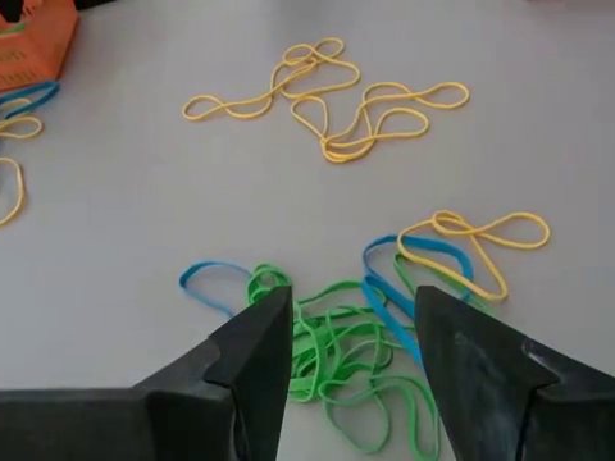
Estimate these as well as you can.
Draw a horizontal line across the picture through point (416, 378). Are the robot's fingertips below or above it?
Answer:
above
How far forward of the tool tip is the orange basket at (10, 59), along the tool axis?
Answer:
12.6 inches
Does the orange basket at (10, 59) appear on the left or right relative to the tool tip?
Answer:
left
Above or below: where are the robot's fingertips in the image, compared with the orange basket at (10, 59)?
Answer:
below
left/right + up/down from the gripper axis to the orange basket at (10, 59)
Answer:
left 11.7 inches, up 3.1 inches
